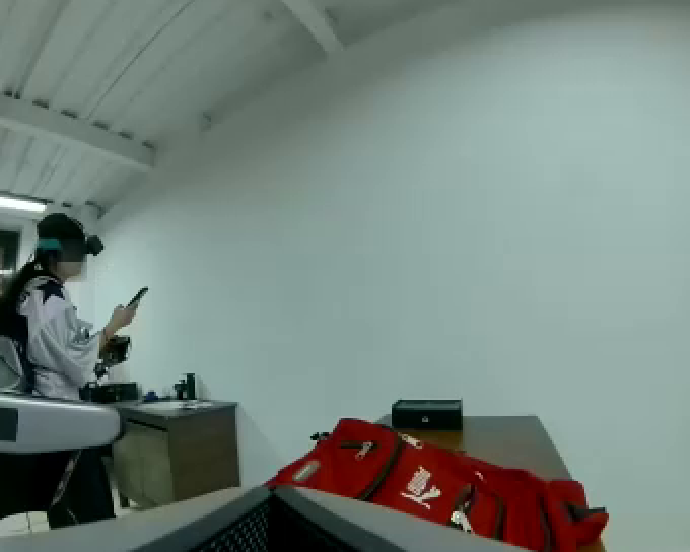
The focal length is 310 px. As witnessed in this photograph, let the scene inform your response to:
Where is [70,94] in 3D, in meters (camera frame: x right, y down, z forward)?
(-1.945, -1.533, 1.668)

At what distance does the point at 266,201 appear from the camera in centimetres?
178.9

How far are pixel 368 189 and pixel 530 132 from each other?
748 millimetres

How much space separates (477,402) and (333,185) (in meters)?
1.198

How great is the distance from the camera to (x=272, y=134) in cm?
186.9

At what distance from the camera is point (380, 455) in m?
0.457

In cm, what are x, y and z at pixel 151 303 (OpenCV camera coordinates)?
(-160.1, 17.6, 222.6)

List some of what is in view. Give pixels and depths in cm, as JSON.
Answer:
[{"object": "backpack", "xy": [439, 488], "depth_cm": 39.3}]

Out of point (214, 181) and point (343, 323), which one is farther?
point (214, 181)

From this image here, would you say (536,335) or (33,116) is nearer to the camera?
(536,335)

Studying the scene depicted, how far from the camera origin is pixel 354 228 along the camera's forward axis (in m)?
1.498

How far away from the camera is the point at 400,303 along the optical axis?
1.333 meters

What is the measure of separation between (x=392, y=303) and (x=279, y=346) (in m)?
0.649

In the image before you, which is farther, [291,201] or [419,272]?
[291,201]

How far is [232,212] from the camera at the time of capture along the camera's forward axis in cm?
191.8

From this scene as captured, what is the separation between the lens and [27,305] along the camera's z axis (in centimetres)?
68.0

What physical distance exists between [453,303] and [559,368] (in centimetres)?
46.7

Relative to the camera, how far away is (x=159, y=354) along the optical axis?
2069 mm
